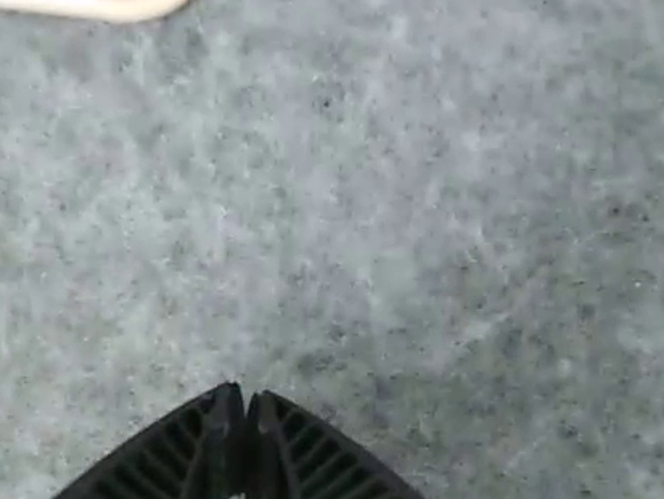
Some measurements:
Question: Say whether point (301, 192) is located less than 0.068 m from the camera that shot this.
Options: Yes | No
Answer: No

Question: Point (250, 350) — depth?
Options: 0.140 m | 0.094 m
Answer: 0.140 m

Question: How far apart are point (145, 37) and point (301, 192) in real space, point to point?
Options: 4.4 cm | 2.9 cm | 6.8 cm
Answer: 4.4 cm

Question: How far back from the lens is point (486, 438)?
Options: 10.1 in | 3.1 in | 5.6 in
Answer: 5.6 in

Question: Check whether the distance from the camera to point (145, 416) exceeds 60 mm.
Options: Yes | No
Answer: Yes

